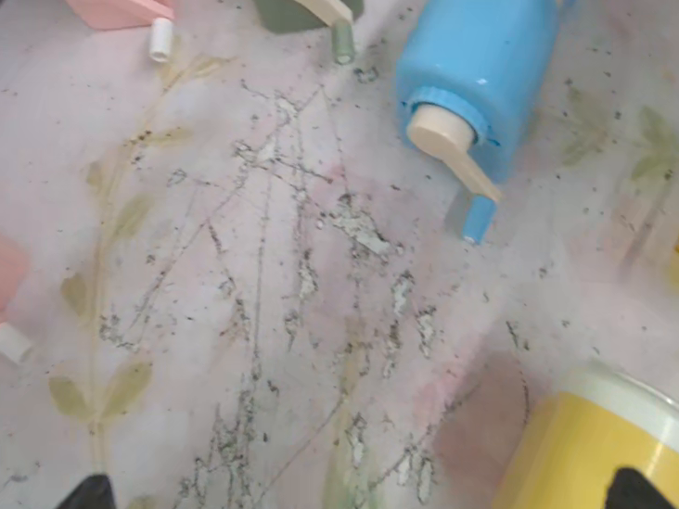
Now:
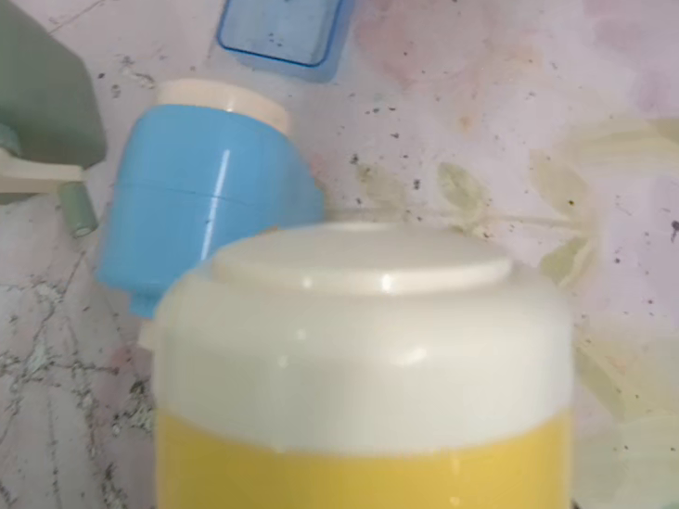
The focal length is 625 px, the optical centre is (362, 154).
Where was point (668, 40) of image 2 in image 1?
out of view
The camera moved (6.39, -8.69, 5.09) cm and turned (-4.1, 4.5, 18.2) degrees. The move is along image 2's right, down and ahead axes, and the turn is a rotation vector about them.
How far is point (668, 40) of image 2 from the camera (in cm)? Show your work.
Match in image 1: out of view, so can't triangulate
Depth ≈ 26.2 cm
